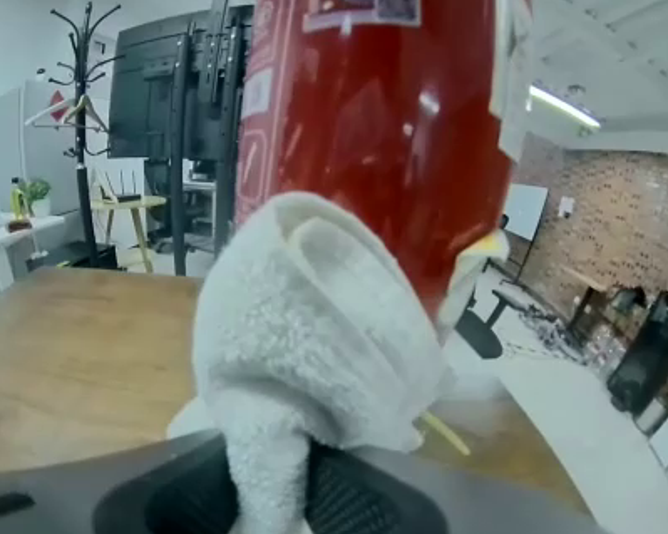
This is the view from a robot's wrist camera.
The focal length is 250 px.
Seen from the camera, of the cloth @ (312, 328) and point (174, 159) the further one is point (174, 159).
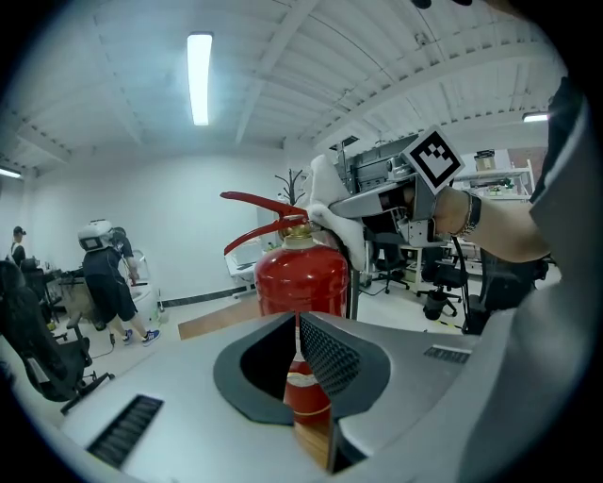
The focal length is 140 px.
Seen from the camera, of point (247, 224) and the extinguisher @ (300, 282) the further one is point (247, 224).
